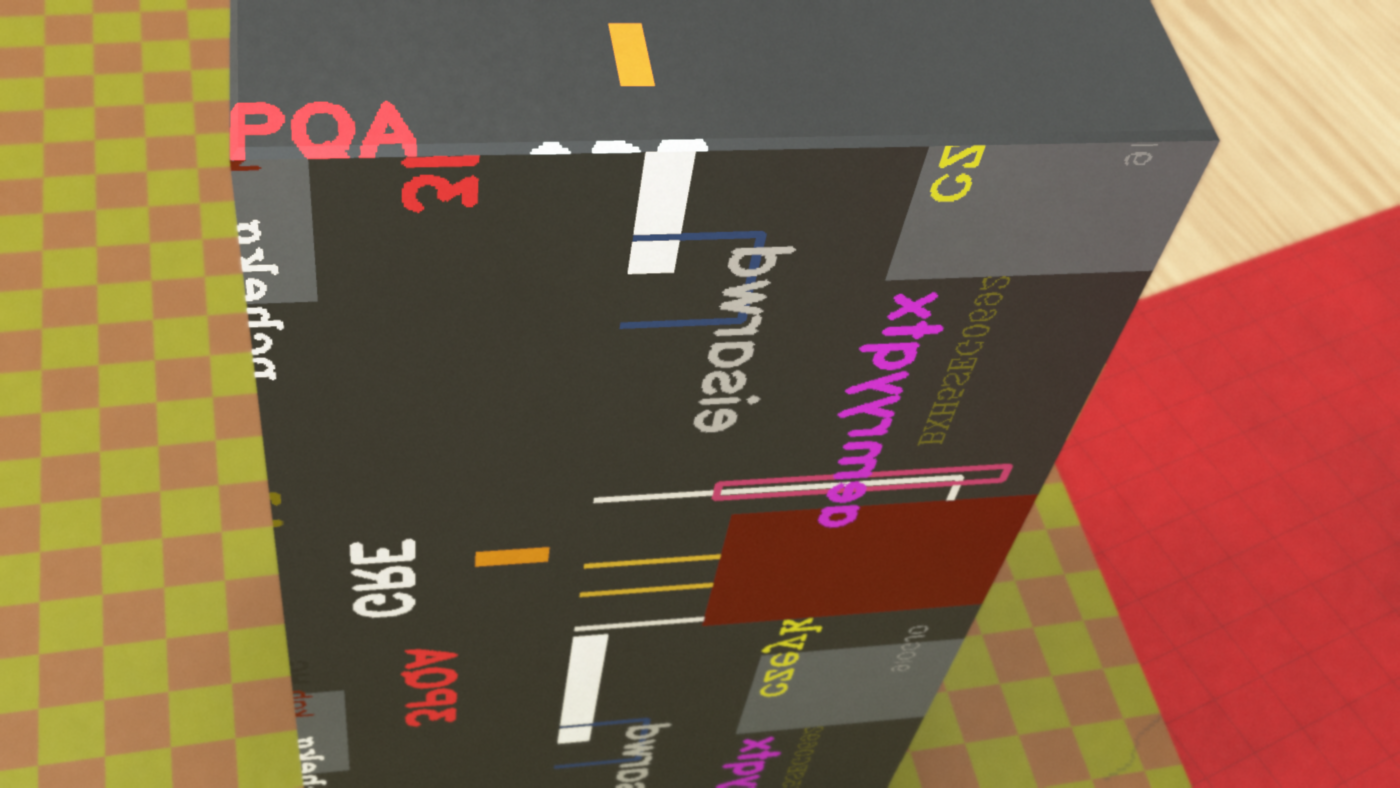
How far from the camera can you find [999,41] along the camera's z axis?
174mm

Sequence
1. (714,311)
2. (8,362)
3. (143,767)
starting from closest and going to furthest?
(714,311)
(143,767)
(8,362)

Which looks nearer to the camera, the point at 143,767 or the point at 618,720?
the point at 618,720

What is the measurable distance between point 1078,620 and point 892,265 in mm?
174

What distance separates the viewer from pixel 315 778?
9.88 inches

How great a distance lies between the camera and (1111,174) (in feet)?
0.564

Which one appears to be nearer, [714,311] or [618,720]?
[714,311]

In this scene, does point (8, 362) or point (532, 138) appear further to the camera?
point (8, 362)

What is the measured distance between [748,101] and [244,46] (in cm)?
4.8

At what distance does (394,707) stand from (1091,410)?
0.616 ft

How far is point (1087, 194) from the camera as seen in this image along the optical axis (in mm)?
174

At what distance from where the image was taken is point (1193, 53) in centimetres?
157.9

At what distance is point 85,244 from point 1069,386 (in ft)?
0.776

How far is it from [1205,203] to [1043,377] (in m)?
1.325

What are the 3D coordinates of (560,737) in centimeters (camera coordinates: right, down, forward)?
(-2.1, 5.2, 25.3)

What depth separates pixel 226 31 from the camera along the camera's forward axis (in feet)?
1.324

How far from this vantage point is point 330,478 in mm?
191

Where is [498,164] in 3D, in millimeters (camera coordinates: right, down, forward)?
(-19, -21, 156)

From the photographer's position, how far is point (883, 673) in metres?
0.254

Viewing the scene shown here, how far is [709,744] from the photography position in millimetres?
264

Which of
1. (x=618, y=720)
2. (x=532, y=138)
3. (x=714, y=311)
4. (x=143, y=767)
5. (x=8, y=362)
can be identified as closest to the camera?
(x=532, y=138)

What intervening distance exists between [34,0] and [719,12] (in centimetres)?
28.6

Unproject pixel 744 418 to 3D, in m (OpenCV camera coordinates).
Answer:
(0.005, 0.003, 0.195)
